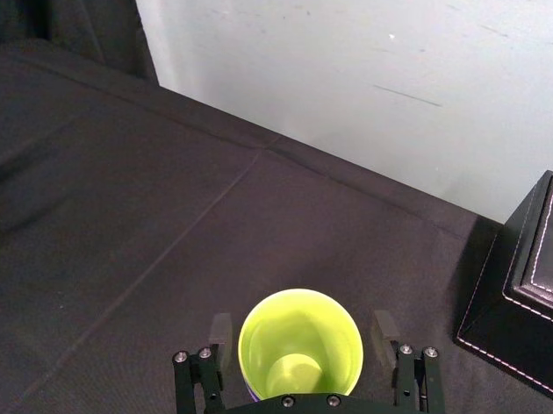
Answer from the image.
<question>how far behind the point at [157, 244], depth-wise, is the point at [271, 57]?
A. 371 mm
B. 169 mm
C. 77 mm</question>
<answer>A</answer>
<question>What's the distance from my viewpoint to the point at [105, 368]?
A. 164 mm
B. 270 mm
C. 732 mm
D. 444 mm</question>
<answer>B</answer>
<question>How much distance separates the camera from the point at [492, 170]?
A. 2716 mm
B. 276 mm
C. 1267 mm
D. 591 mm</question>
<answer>D</answer>
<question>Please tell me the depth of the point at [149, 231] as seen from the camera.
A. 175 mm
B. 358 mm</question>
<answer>B</answer>
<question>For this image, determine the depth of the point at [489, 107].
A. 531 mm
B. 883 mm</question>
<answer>A</answer>
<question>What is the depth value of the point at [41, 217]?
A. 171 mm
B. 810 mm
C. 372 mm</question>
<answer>C</answer>
